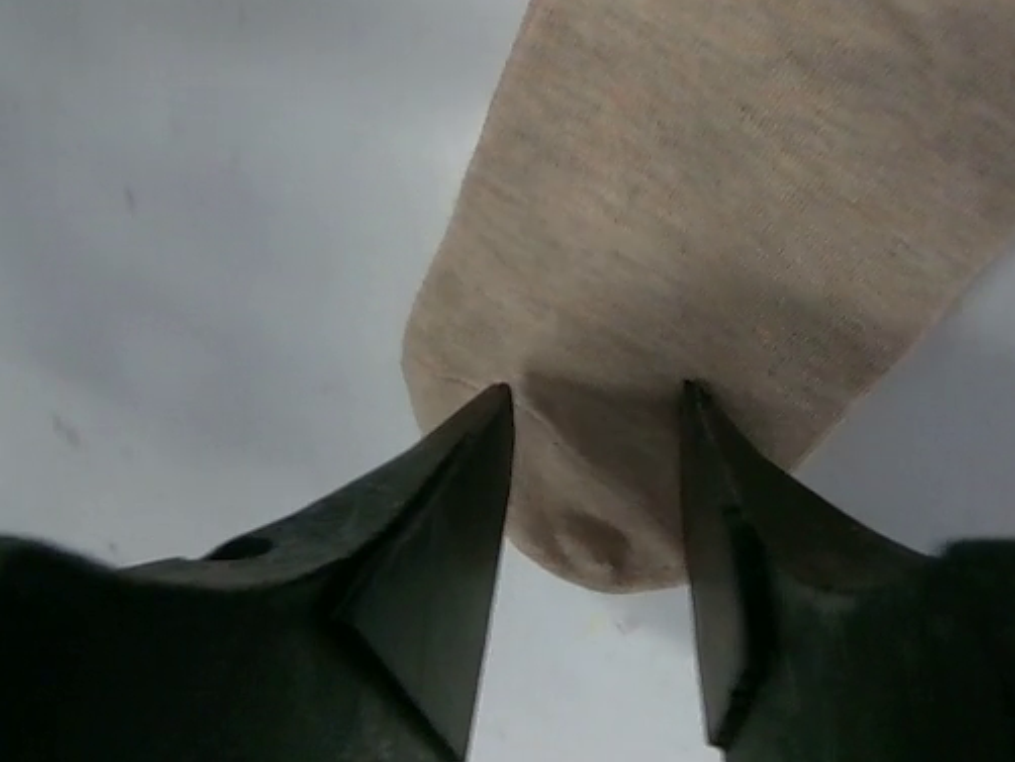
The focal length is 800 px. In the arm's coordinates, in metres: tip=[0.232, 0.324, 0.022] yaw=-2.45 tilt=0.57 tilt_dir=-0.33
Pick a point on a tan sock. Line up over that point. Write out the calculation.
Tan sock: pixel (815, 59)
Going straight down, the gripper lands at: (599, 401)
Offset right in the picture ≈ 0.034 m
Offset up in the picture ≈ 0.064 m
Picture right, in the arm's axes = (cos(yaw), sin(yaw)) = (cos(-2.45), sin(-2.45)) = (-0.770, -0.638)
Picture up, in the arm's axes = (-sin(yaw), cos(yaw)) = (0.638, -0.770)
Move = offset right × picture right + offset up × picture up = 0.034 × (-0.770, -0.638) + 0.064 × (0.638, -0.770) = (0.015, -0.071) m
Target = tip + move = (0.232, 0.324) + (0.015, -0.071) = (0.247, 0.253) m
Distance to move = √(0.015² + (-0.071)²) = 0.073 m
Lined up before moving (within 0.02 m)? 0.073 ≥ 0.02, so no
